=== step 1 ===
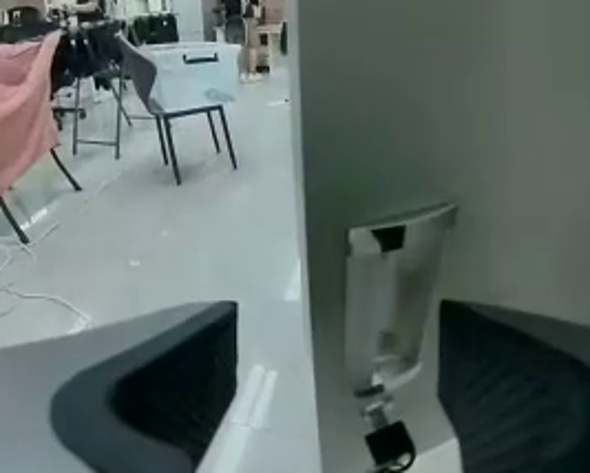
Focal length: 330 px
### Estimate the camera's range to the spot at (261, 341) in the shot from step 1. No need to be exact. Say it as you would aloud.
One hundred two centimetres.

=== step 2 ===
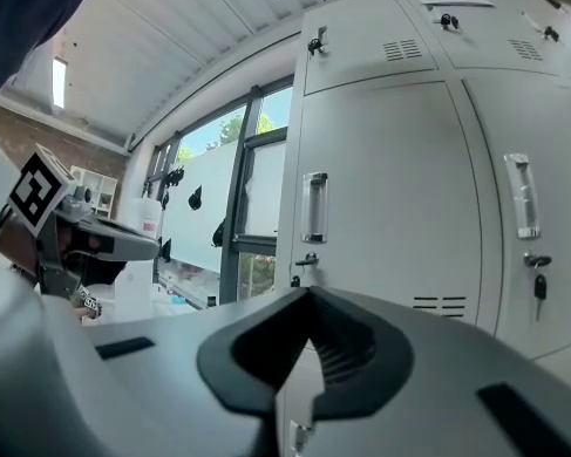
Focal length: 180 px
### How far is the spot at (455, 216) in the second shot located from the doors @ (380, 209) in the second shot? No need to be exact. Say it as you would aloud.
Ten centimetres.

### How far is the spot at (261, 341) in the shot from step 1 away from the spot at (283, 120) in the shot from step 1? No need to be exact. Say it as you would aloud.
Two hundred one centimetres.

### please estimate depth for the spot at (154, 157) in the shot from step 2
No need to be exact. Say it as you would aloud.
Two hundred eighty-four centimetres.

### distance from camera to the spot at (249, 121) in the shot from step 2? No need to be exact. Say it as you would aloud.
One hundred thirty-nine centimetres.

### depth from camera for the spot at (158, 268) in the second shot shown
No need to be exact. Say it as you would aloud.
Two hundred twenty-four centimetres.

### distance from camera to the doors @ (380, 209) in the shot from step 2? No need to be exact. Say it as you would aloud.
Twenty-one centimetres.

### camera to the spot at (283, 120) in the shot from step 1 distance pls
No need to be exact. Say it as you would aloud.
Two hundred sixty centimetres.

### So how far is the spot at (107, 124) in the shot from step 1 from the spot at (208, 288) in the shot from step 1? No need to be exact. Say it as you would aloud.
Two hundred thirty-three centimetres.

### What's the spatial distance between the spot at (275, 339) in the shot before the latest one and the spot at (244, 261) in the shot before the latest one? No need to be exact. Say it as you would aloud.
Thirty-seven centimetres.

